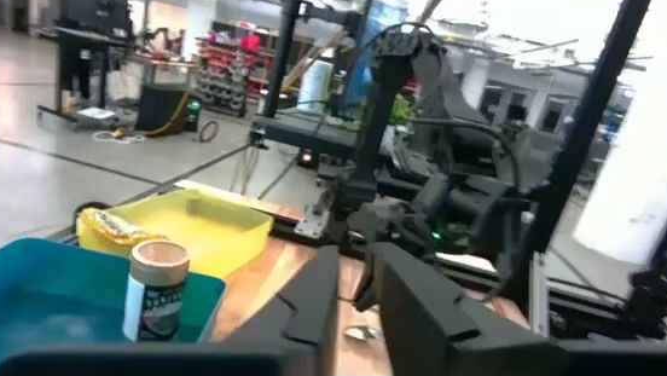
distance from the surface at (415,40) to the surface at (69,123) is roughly 4.75 metres
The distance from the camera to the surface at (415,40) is 0.59 metres.
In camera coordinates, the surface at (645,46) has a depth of 3.42 metres.
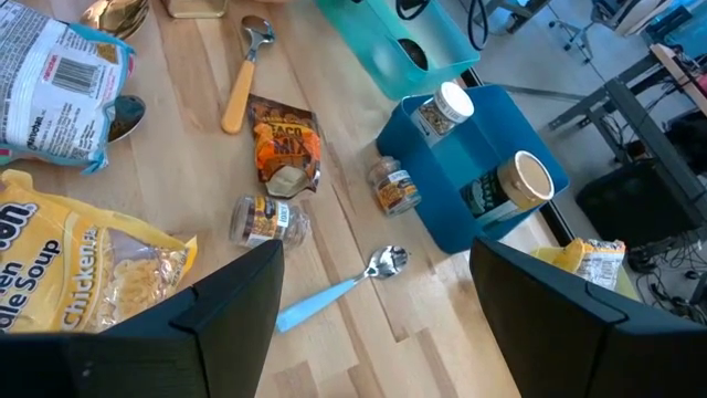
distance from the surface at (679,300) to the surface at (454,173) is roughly 3.15 metres
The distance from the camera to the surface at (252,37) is 0.41 metres.
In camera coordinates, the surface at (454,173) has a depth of 0.50 metres.
